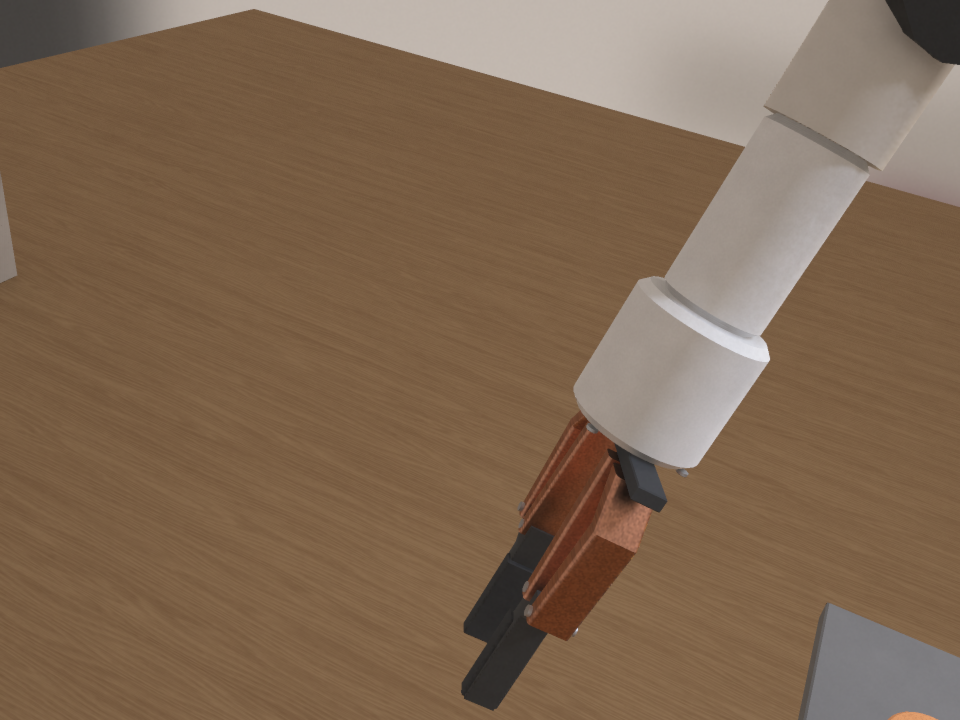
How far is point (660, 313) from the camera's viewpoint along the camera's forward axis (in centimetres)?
32.2

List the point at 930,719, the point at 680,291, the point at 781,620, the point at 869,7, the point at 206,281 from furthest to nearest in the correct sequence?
1. the point at 206,281
2. the point at 781,620
3. the point at 930,719
4. the point at 680,291
5. the point at 869,7

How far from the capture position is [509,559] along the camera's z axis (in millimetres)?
404

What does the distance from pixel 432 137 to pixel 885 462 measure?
2678 millimetres

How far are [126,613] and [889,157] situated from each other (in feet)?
6.301

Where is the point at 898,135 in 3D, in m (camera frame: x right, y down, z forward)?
(0.139, -0.074, 0.301)

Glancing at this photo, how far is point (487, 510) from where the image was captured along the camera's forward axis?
2.316 meters

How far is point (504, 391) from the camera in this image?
9.065ft

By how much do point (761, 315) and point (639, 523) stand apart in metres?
0.086

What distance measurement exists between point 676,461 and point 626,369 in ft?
0.130

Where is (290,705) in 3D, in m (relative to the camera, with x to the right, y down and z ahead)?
(-0.372, 0.678, 1.779)

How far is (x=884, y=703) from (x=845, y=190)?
0.682m

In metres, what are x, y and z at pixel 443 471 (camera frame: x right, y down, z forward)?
(-0.097, 0.297, 2.418)

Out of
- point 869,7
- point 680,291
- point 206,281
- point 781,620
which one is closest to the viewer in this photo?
point 869,7

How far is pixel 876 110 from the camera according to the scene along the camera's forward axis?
292 mm

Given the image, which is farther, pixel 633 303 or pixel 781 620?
pixel 781 620

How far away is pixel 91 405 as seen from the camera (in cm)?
244.4

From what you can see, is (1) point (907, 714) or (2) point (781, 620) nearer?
(1) point (907, 714)

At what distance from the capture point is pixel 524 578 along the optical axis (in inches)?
15.95

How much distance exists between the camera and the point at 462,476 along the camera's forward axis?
2.412 m

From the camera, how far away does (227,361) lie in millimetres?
2695

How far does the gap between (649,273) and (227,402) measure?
1.776m

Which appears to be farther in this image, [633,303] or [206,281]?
[206,281]
